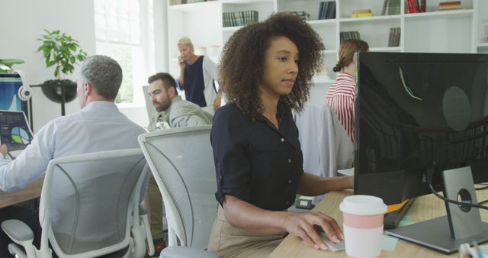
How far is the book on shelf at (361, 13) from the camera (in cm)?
501.2
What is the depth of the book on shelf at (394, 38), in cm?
493.4
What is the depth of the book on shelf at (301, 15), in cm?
523.0
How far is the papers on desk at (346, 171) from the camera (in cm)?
159.9
